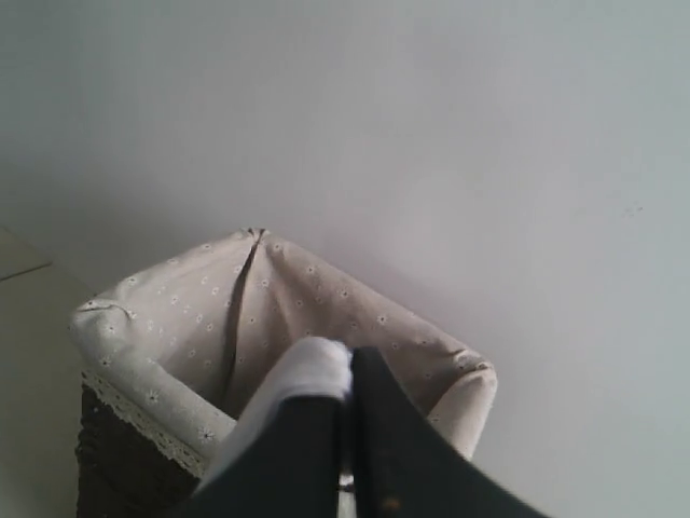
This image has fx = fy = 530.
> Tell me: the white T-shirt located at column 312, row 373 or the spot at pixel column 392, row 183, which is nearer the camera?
white T-shirt located at column 312, row 373
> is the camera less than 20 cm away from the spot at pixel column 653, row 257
no
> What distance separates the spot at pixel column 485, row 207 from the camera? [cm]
53.7
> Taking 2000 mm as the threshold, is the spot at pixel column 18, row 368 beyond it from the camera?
no
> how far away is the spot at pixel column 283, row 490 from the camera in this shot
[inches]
2.6
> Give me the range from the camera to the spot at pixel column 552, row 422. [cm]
58.3
